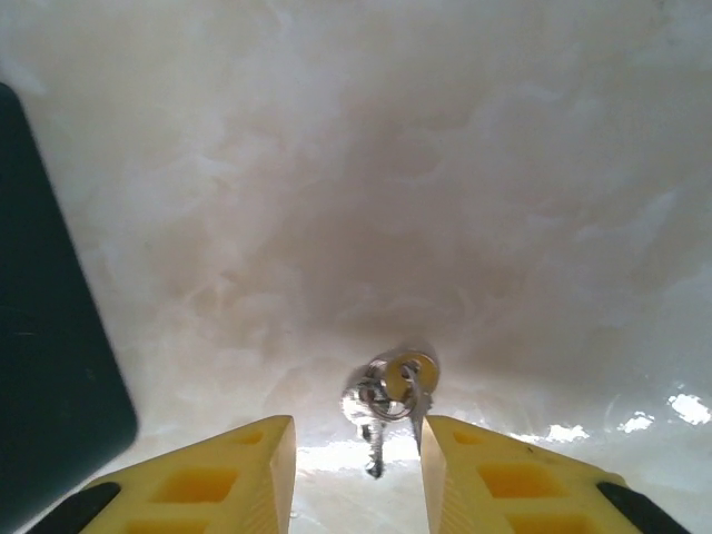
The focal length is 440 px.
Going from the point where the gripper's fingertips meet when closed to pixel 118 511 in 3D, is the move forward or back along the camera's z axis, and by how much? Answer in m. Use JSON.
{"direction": "back", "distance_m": 0.035}

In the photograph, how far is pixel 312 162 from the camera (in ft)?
0.361

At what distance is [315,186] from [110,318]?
0.263 feet

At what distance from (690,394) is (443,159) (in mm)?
76

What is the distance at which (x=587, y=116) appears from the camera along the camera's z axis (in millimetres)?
92

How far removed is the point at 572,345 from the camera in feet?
0.332

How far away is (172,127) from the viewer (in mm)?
118

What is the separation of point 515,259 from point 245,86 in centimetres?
7.9

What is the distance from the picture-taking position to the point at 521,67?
93 millimetres

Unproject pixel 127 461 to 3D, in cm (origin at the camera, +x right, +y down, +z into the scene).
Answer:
(-7.7, 6.4, 14.6)

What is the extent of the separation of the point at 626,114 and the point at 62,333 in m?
0.154

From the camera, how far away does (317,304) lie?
11.7 cm

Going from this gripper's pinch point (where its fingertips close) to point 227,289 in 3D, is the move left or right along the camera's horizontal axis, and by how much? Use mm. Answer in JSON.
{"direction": "left", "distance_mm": 37}

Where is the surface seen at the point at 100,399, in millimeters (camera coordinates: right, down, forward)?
(-77, 39, 131)

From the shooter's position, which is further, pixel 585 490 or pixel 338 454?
pixel 338 454

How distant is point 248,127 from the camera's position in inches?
4.44

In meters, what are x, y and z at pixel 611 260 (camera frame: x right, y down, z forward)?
(0.056, -0.002, 0.096)

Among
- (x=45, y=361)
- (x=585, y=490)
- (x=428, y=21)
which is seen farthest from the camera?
(x=45, y=361)

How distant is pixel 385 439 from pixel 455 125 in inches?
3.25

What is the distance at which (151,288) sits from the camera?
0.427 ft

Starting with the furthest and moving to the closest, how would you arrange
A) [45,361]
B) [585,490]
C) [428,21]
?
[45,361] > [428,21] > [585,490]

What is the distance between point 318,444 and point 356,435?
1.2 cm

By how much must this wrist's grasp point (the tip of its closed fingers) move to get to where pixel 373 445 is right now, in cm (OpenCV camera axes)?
(0.4, 1.2, 2.6)

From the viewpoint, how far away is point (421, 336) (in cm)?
11.1

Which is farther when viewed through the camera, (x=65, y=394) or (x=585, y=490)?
(x=65, y=394)

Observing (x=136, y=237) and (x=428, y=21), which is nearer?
(x=428, y=21)

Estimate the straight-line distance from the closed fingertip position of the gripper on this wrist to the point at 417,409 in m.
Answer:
0.026
